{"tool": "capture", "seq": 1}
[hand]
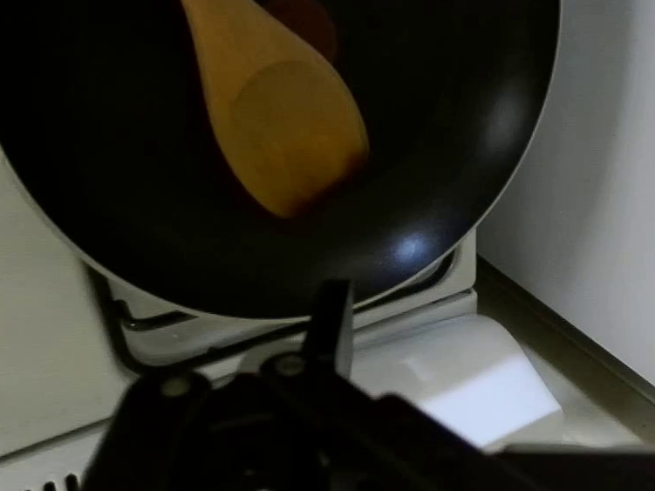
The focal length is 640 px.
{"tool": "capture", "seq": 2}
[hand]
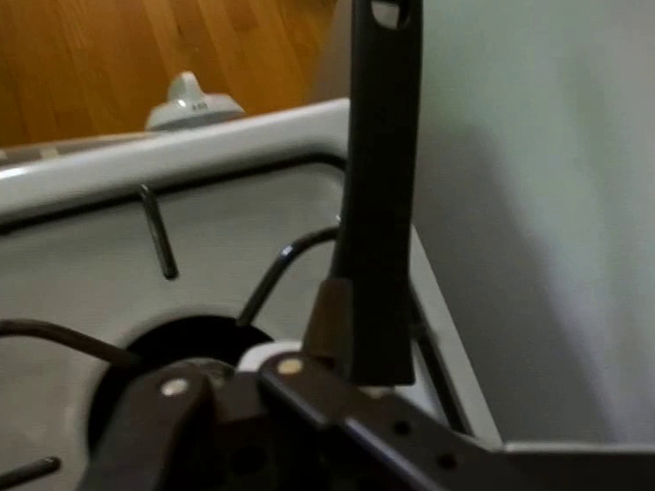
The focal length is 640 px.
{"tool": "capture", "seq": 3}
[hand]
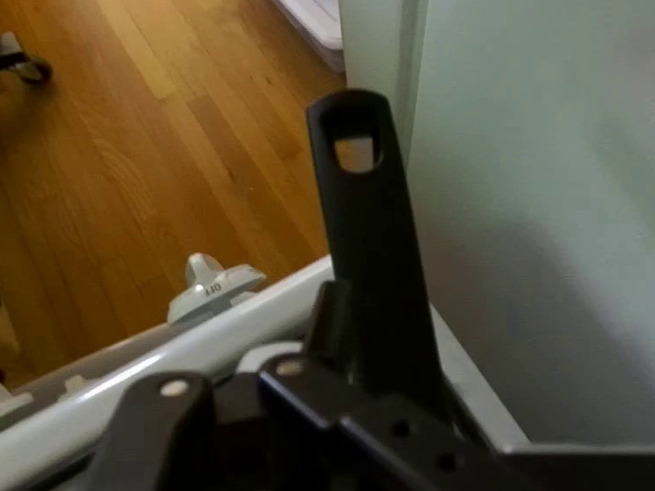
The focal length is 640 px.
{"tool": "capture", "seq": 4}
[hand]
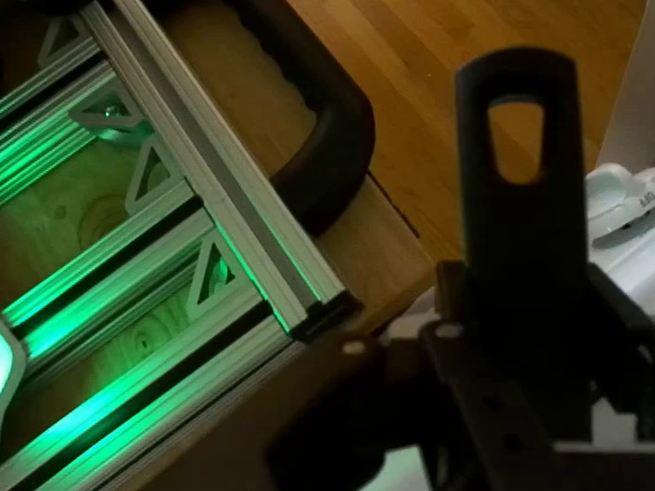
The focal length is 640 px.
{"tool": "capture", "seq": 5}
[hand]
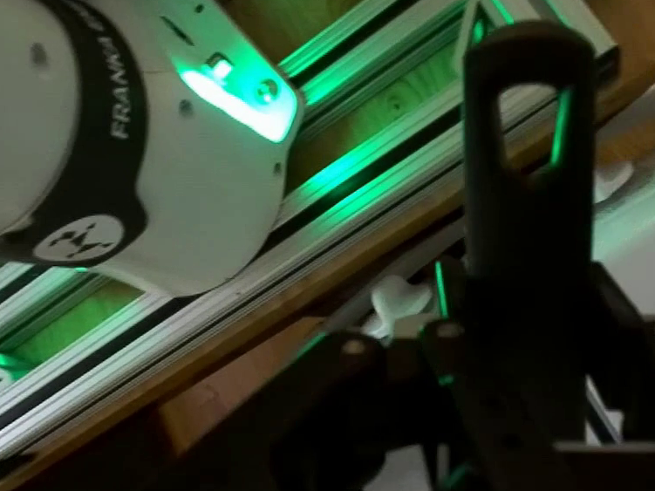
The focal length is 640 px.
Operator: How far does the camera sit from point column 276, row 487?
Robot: 0.091 m
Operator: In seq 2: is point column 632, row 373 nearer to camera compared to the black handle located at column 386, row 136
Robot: no
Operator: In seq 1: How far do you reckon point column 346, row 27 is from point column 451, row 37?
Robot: 0.064 m
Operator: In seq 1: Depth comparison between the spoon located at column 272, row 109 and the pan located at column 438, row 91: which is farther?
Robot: the pan
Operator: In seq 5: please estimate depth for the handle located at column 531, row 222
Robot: 0.142 m
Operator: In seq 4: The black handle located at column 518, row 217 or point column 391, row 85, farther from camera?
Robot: point column 391, row 85
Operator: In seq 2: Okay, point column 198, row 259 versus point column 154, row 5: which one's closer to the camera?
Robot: point column 198, row 259
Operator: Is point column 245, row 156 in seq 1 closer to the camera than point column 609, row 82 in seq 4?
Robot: yes
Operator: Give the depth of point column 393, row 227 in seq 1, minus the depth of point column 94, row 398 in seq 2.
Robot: 0.051 m
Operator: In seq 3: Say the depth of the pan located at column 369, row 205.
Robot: 0.211 m
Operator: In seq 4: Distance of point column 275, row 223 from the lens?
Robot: 0.353 m
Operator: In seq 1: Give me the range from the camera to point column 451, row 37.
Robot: 0.365 m
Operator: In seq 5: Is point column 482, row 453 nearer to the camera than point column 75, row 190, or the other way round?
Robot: point column 482, row 453
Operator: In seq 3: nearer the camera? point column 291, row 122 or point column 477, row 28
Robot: point column 477, row 28
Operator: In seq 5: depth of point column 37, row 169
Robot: 0.259 m
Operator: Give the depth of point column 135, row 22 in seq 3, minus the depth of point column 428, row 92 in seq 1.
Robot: 1.361 m
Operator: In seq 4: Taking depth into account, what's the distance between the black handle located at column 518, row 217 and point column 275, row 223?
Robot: 0.221 m
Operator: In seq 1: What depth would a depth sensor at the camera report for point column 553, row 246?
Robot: 0.522 m
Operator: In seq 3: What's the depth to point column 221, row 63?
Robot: 1.657 m
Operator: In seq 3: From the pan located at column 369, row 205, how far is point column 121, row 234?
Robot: 1.302 m
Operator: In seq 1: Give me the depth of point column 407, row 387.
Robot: 0.427 m
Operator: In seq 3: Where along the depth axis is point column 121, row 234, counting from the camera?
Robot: 1.432 m
